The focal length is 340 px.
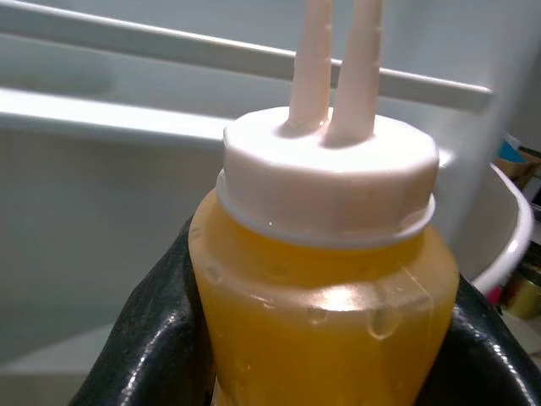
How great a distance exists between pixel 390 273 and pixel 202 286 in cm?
3.2

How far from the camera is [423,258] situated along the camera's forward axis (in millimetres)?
61

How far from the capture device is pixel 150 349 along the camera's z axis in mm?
54

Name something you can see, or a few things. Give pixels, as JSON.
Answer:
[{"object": "yellow squeeze bottle", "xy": [325, 279]}]

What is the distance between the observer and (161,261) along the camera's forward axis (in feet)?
0.219

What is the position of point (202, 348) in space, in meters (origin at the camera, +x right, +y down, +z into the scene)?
(-0.012, 0.026, 0.059)

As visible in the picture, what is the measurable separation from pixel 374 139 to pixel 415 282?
1.01 inches

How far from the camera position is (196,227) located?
0.217 ft

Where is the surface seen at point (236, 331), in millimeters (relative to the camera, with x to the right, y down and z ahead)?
(-6, 22, 56)

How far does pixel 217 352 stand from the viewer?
0.060 m

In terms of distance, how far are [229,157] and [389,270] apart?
0.112 ft

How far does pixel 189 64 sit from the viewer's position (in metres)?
0.142

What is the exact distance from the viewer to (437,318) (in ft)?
0.183

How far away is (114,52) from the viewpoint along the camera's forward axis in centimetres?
13.6

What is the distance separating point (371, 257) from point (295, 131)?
0.026m
